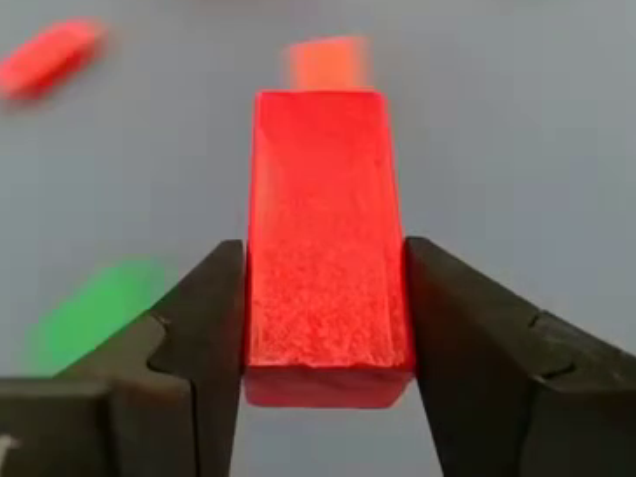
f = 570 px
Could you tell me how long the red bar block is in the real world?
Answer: 6.0 centimetres
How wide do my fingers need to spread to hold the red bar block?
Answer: 2.6 centimetres
